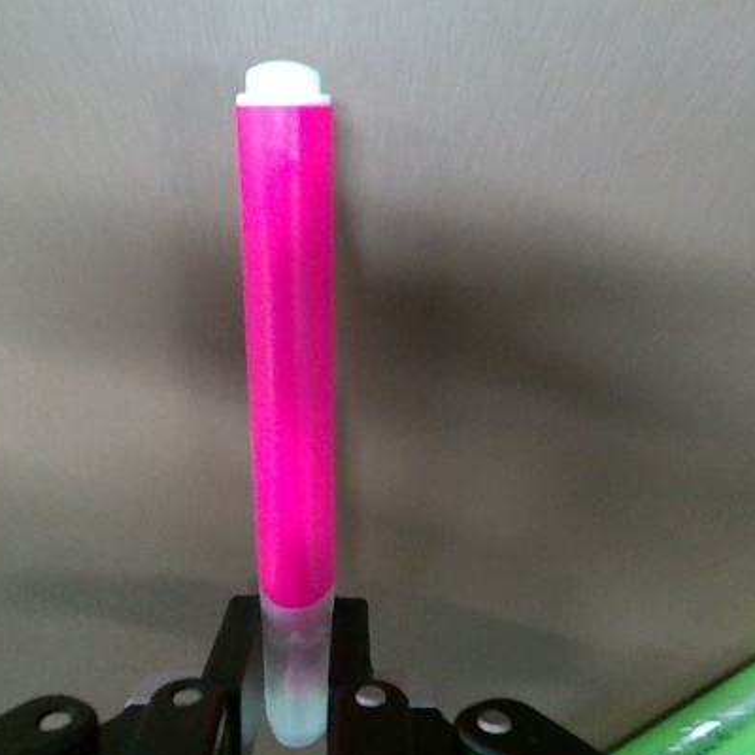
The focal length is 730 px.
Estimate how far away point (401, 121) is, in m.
0.13
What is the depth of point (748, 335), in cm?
14.1
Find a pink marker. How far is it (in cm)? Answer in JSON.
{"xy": [284, 112], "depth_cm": 11.1}
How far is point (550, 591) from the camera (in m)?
0.16
